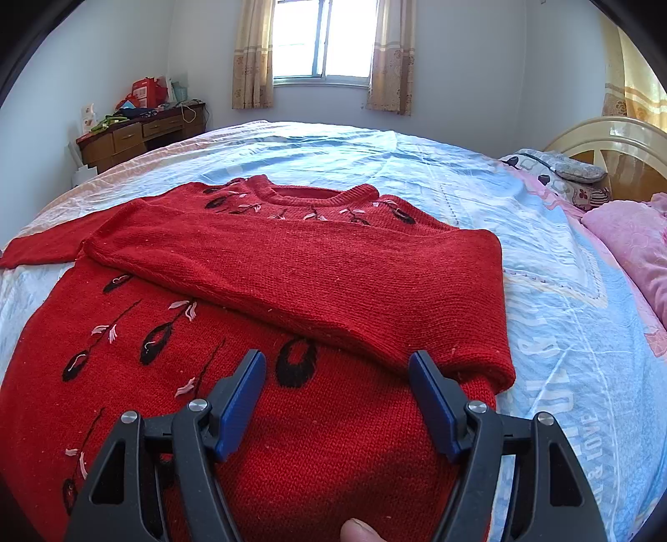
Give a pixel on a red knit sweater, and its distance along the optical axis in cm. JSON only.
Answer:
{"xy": [125, 375], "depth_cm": 9.5}

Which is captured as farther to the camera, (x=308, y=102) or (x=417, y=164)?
(x=308, y=102)

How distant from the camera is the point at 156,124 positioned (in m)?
1.319

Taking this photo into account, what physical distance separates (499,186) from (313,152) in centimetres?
42.9

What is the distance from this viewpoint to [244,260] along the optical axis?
6.56 inches

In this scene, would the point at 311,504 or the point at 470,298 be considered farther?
the point at 470,298

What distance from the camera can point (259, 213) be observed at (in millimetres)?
243

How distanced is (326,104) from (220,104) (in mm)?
1027

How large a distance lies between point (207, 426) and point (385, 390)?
0.248ft

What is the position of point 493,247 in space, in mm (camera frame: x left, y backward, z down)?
(-136, -190, -34)

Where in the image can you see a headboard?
(604, 138)

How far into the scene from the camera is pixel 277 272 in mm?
159

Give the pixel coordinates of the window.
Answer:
[323, 39]

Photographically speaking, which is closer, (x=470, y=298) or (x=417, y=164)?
(x=470, y=298)

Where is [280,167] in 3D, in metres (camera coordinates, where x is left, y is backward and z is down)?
(0.095, -0.399, -0.206)

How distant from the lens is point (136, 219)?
0.207 m

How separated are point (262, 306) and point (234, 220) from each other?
0.405 ft

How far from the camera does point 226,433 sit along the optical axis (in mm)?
66

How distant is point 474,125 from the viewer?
5.025ft

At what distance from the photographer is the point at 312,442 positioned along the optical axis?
0.282ft
